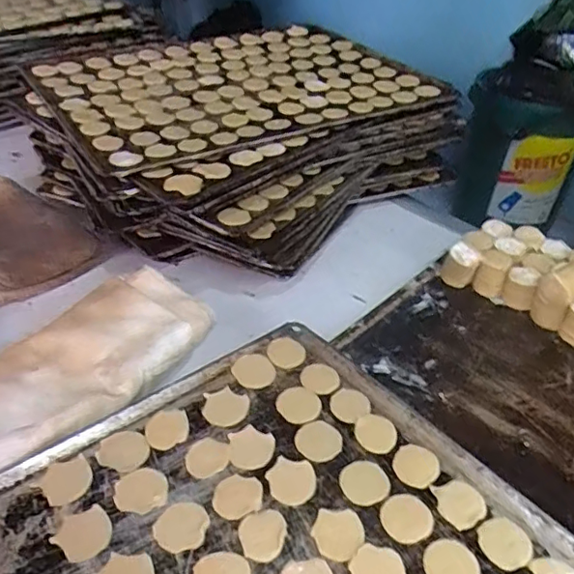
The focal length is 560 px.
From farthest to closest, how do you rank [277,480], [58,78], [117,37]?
[117,37]
[58,78]
[277,480]

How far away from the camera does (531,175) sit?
2008mm

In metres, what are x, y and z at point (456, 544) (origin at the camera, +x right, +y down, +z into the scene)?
(0.104, 0.158, 0.344)

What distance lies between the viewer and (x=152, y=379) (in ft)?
1.485

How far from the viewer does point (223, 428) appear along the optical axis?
406 millimetres

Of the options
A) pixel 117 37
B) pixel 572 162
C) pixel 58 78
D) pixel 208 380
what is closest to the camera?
pixel 208 380

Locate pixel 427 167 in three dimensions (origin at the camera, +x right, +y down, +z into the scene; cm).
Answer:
(18.9, -16.0, 75.2)

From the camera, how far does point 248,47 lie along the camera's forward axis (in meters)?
0.833

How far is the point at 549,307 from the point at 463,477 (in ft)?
0.799

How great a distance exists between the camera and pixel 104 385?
0.443 metres

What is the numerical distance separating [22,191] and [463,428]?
56.6cm

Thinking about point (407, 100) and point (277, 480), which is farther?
point (407, 100)

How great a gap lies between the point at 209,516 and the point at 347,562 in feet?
0.295

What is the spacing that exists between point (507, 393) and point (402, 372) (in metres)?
0.092

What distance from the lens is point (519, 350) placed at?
1.762ft

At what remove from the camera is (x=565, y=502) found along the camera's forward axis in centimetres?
40.6

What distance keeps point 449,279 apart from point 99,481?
0.415 m

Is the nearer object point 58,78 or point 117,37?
point 58,78

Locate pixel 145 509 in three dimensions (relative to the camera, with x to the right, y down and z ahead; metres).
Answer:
(-0.090, 0.141, 0.355)

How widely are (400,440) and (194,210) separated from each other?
0.261 metres

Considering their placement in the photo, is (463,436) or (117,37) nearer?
(463,436)

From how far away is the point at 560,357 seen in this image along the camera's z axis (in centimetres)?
53.2

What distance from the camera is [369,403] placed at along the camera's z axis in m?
0.424
